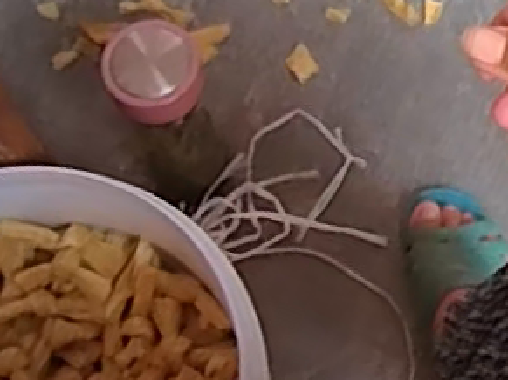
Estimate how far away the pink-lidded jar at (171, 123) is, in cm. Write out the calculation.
Opposite edges: (124, 23), (207, 189)
True size: about 14.2 cm
Size in pixels = sqrt((207 - 124)^2 + (189 - 23)^2) = 186 px
Focal length: about 980 px
Depth = focal length * true size / size in pixels = 980 * 14.2 / 186 = 74.8 cm
